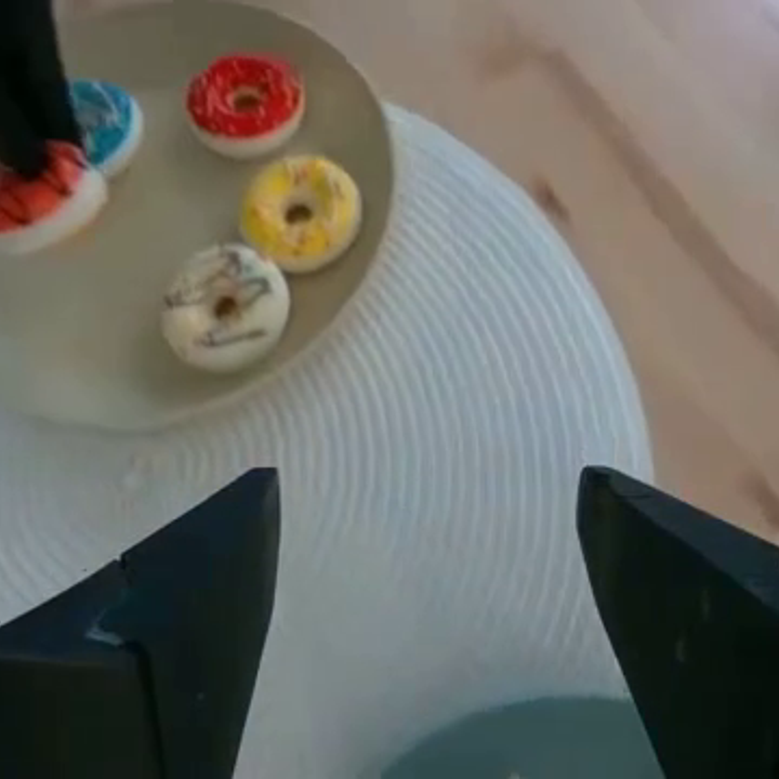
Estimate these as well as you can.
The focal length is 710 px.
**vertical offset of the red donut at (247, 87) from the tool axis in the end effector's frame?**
up by 7.1 centimeters

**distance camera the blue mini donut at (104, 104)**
about 29.5 centimeters

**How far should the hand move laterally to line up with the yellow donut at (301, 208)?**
left by 4.2 centimeters

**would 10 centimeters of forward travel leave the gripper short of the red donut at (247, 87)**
yes

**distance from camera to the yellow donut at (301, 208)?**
about 28.5 centimeters

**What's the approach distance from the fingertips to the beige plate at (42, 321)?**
about 17.9 centimeters

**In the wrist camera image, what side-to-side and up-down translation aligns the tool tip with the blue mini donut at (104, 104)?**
left by 12.6 centimeters and up by 6.5 centimeters

